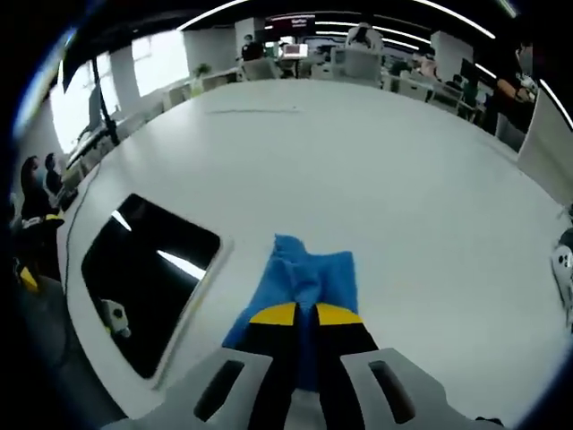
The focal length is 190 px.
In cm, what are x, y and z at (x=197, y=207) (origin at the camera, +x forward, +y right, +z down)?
(19.5, -11.2, -1.4)

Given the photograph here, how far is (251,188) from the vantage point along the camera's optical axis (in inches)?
8.28

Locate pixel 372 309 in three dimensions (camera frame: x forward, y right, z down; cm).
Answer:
(12.0, 5.7, 6.7)

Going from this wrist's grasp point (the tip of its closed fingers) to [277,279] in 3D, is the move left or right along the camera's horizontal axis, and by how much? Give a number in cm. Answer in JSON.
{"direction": "left", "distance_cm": 2.3}

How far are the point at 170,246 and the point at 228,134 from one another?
0.25 meters

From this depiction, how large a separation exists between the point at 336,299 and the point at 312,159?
19.0 cm

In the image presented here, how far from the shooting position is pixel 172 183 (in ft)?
0.76

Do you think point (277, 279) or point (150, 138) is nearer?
point (277, 279)

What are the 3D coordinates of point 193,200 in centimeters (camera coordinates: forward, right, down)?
(20.3, -12.2, -2.3)

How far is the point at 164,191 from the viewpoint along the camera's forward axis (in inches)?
8.66

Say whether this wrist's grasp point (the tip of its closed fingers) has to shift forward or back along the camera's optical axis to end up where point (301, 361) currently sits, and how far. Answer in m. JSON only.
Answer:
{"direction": "back", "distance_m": 0.043}

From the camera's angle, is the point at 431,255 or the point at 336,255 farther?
the point at 431,255

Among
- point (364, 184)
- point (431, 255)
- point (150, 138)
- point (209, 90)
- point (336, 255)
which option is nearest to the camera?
point (336, 255)

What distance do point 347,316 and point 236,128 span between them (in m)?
0.37

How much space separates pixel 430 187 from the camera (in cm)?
20.7

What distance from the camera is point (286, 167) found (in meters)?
0.23

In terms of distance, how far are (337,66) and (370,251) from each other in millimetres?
1944

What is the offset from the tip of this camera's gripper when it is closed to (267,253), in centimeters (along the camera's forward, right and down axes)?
(2.8, -3.5, -2.7)

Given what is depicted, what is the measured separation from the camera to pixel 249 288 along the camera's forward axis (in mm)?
136

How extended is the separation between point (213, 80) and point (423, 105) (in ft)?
12.34

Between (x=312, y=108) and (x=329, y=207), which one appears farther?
(x=312, y=108)

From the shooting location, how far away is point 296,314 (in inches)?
3.57

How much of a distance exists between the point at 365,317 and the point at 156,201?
277 mm

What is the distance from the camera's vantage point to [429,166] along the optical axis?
24.2 centimetres

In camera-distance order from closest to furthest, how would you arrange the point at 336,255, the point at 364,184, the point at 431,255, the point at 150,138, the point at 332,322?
the point at 332,322 → the point at 336,255 → the point at 431,255 → the point at 364,184 → the point at 150,138

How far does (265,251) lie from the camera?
0.16 m

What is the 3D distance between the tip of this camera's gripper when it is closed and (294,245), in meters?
0.04
